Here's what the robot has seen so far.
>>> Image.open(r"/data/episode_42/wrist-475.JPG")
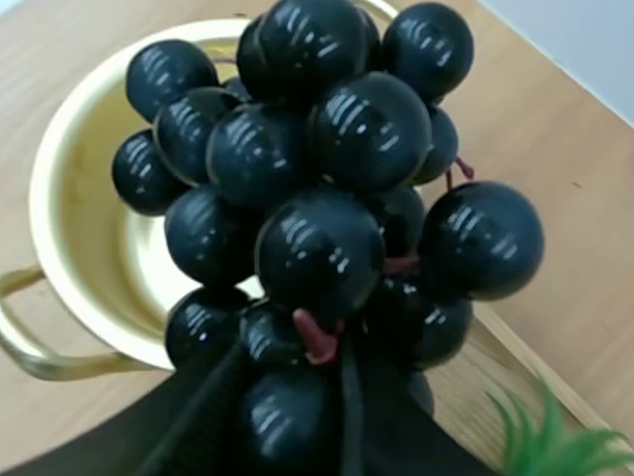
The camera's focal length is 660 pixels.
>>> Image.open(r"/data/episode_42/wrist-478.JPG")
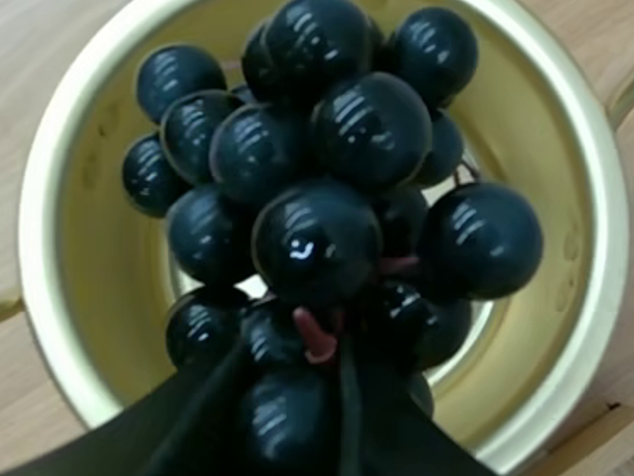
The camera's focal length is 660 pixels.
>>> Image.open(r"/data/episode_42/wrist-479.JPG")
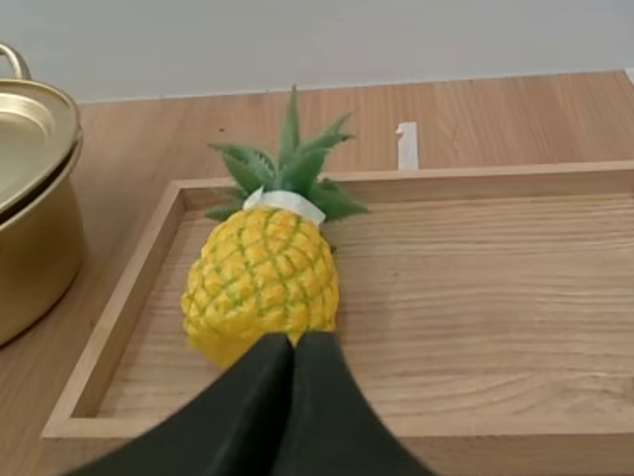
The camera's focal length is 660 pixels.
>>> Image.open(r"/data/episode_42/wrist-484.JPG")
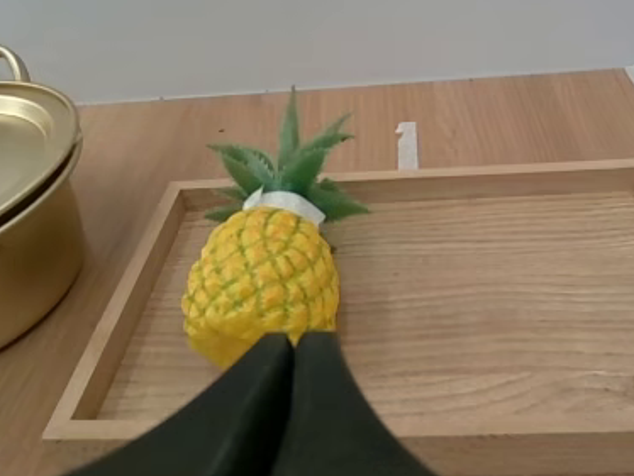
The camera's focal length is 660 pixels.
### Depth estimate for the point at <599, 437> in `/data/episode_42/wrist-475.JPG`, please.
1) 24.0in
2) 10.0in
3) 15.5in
2

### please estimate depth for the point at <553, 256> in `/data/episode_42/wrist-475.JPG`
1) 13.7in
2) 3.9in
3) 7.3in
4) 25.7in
1

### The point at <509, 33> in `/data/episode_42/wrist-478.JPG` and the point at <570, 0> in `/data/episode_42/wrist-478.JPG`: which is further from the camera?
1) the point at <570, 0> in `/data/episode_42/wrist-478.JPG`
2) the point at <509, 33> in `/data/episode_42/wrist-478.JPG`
1

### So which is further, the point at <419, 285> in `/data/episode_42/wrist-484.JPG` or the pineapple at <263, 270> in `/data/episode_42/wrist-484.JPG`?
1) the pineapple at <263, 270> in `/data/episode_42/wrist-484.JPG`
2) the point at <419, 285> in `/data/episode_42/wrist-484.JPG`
2

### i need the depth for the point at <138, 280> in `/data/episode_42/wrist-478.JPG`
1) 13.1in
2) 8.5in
2

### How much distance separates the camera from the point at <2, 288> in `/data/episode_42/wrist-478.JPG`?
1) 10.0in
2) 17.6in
1

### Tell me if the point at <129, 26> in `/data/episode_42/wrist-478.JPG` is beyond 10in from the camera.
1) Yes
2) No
2

